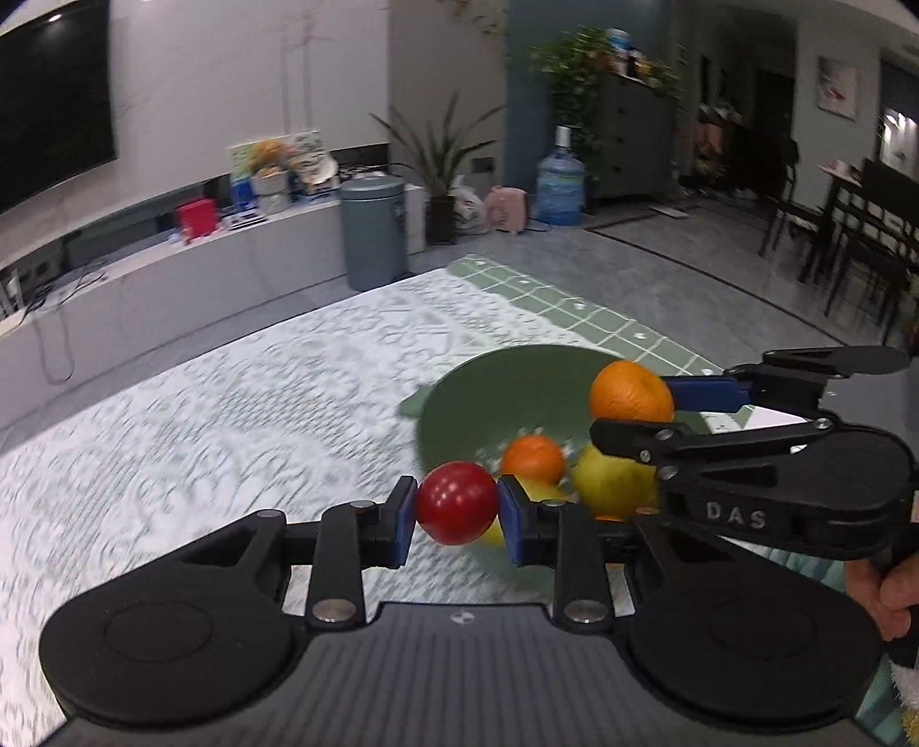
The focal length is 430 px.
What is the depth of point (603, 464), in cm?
27.2
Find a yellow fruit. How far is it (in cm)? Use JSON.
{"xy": [614, 486], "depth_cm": 26.4}
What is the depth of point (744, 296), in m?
1.681
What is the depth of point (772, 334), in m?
1.407
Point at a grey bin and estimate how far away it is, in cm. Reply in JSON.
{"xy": [374, 200], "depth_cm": 137.4}
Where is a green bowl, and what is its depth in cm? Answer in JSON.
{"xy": [505, 392], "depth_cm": 33.8}
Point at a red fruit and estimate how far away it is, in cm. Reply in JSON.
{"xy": [458, 499], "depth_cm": 14.1}
